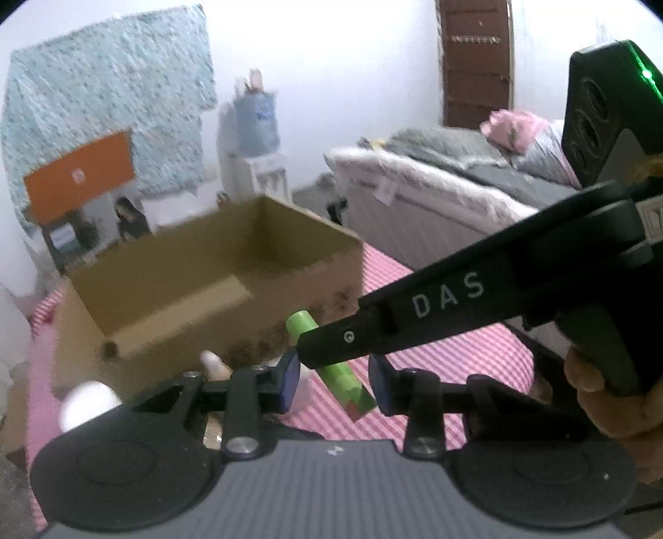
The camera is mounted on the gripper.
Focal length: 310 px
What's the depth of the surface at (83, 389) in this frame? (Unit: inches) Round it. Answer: 6 in
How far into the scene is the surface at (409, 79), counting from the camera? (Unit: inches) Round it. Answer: 87 in
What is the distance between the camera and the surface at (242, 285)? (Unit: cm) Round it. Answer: 43 cm
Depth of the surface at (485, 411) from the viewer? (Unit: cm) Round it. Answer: 7 cm
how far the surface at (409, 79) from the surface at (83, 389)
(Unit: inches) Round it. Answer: 114 in
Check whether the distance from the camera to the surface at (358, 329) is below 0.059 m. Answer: No
